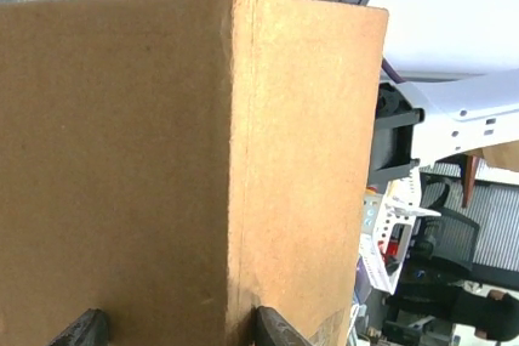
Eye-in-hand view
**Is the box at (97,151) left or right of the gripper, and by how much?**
0.02 meters to the left.

